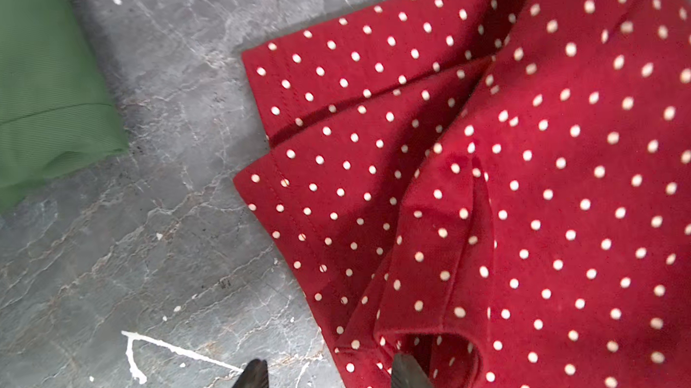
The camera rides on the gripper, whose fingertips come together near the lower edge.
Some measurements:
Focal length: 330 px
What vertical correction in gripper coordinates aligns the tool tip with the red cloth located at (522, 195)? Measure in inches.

Up: 1.0 inches.

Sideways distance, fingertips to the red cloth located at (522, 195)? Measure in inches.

Right: 3.2 inches.

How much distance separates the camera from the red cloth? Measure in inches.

5.6 inches.

